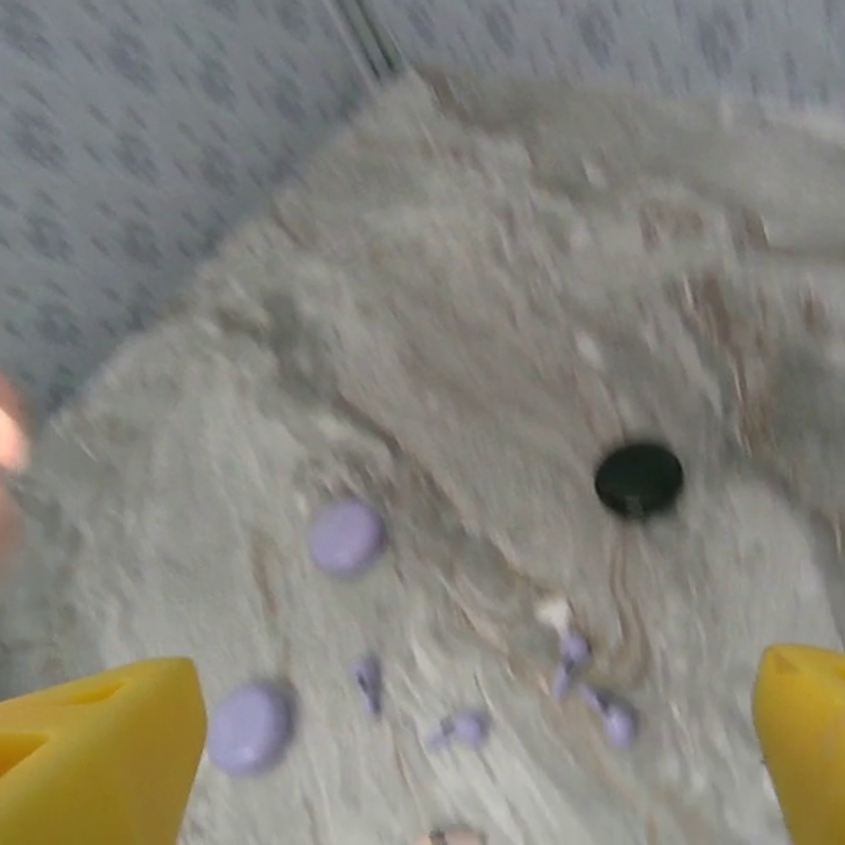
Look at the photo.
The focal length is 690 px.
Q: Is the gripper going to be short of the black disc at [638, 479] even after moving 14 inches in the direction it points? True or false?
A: false
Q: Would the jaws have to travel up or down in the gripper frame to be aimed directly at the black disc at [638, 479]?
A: down
